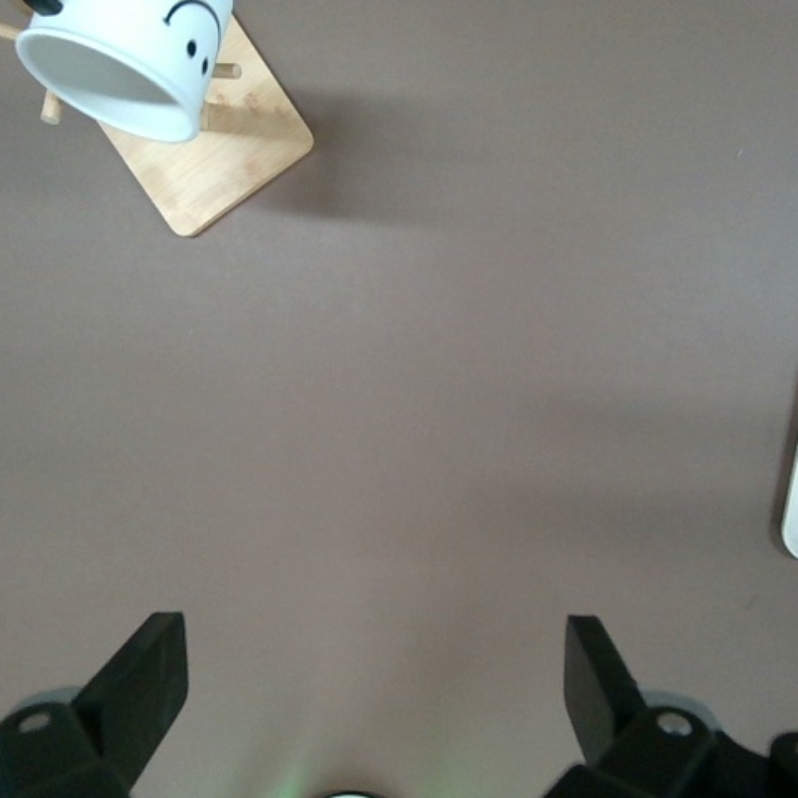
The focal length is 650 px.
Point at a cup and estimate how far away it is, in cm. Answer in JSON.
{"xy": [132, 62], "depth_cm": 31.6}
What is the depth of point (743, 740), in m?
0.67
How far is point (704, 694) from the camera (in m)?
0.67
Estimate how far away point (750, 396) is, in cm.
62.3
